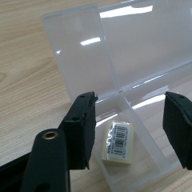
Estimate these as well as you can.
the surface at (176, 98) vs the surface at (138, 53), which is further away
The surface at (138, 53).
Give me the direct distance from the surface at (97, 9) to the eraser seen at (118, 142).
10.5 centimeters.
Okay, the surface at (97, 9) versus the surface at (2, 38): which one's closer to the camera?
The surface at (97, 9).
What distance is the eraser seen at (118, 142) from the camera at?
13.5 centimeters.
